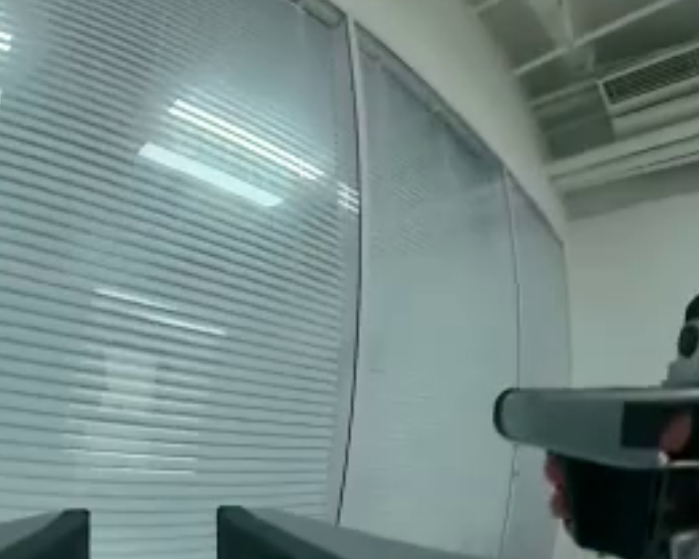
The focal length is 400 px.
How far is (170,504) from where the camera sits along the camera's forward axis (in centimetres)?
50.9

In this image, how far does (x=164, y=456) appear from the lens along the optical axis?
1.700 feet

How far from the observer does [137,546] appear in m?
0.453

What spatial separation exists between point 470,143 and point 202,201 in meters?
1.454

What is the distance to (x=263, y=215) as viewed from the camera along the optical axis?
0.771 m

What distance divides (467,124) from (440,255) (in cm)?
72.1

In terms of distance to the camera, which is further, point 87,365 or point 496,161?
point 496,161

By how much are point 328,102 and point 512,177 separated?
56.12 inches

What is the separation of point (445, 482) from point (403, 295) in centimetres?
57.7

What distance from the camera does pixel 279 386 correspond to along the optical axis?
0.725 metres

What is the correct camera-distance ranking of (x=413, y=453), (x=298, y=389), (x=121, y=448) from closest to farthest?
(x=121, y=448)
(x=298, y=389)
(x=413, y=453)

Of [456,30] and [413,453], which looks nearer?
[413,453]

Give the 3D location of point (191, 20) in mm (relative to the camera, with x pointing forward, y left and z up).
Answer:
(740, 276, 554)

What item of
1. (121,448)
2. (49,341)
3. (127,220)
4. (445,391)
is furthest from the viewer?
(445,391)

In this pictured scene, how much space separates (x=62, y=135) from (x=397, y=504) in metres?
1.075

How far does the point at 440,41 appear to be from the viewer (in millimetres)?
1788

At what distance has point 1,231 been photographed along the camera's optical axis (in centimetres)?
38.5

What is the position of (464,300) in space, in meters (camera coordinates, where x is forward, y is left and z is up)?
(1.432, -0.378, -0.066)

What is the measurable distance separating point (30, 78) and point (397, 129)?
1.037 m

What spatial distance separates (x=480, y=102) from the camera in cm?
199.5

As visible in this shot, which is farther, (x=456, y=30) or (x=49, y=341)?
(x=456, y=30)

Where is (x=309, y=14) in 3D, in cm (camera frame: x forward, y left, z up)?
(109.5, 5.7, 74.9)

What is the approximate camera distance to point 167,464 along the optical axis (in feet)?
1.705
